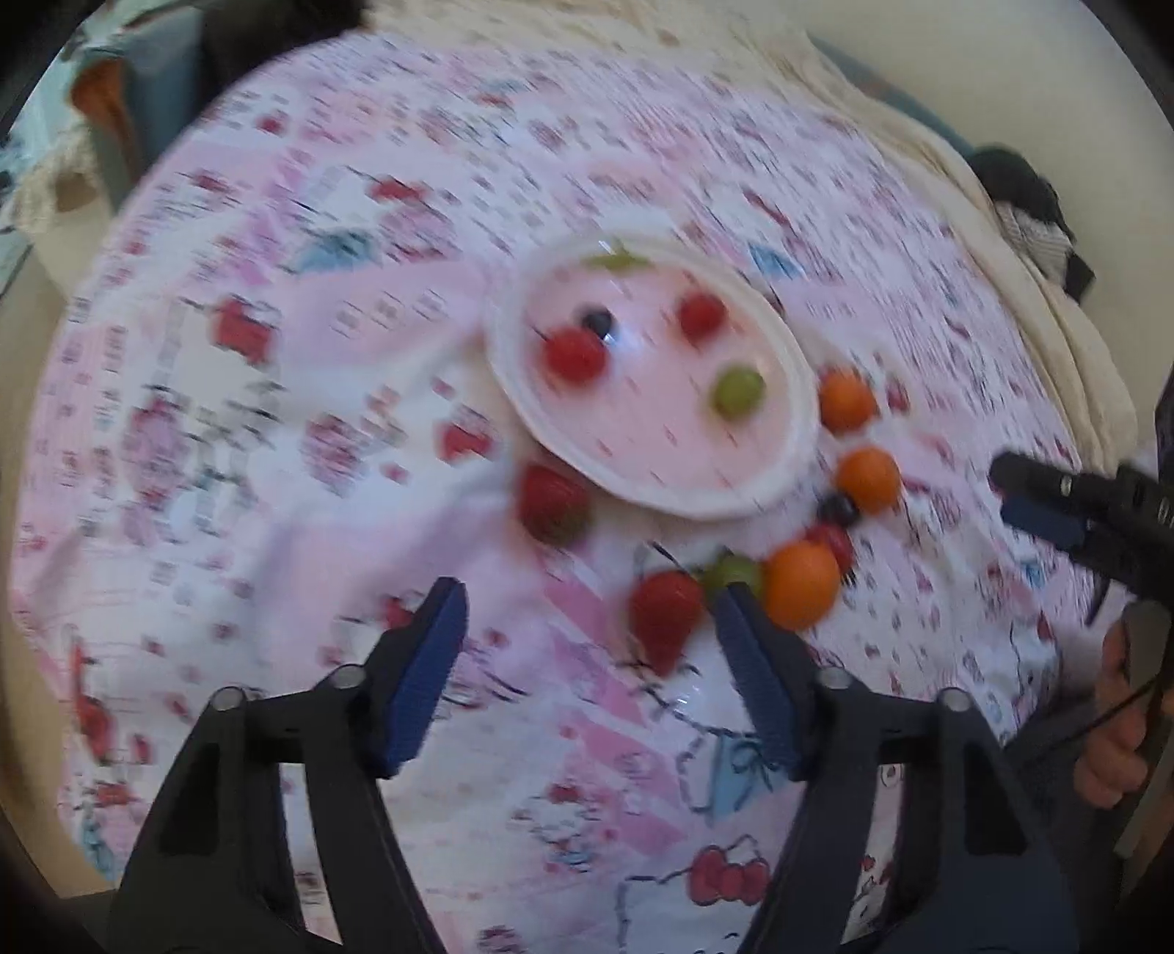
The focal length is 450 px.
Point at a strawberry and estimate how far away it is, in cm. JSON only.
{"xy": [552, 501], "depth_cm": 18.1}
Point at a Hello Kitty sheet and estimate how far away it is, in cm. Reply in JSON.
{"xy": [275, 432], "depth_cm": 18.0}
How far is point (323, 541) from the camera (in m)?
0.155
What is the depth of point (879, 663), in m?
0.191
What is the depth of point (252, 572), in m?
0.135
